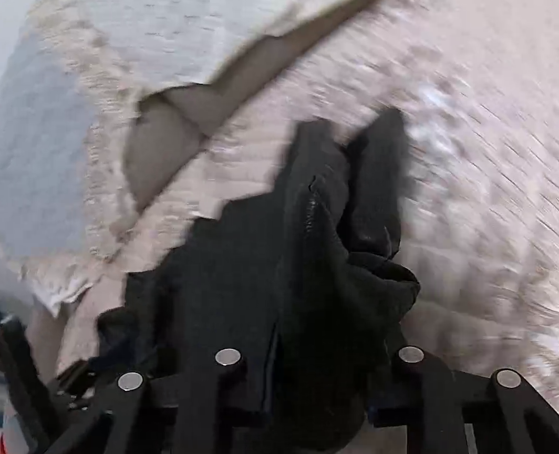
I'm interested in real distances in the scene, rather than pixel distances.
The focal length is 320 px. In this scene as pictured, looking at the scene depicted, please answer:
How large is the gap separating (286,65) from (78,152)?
0.44 metres

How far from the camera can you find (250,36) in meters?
0.43

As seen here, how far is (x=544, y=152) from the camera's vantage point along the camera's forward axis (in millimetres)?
142

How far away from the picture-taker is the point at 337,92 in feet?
1.13

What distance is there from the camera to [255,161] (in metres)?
0.41

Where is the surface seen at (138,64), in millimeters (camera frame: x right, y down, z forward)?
(-259, -282, 490)

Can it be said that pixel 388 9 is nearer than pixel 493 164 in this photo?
No

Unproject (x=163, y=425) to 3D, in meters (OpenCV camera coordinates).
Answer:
(-0.032, 0.053, 0.072)

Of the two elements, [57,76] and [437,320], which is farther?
[57,76]

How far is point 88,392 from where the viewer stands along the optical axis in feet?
0.76

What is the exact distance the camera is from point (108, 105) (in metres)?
0.52

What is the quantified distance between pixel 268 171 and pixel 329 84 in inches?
5.23

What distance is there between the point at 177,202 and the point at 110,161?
0.573 feet

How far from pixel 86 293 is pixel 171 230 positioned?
1.446 feet

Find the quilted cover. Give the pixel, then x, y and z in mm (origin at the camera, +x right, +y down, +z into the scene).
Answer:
[552, 175], at (153, -28, 134)

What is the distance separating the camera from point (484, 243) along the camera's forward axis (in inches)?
6.01

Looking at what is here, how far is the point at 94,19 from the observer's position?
43.7 centimetres

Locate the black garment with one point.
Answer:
[317, 239]

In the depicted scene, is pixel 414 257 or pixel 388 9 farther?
pixel 388 9
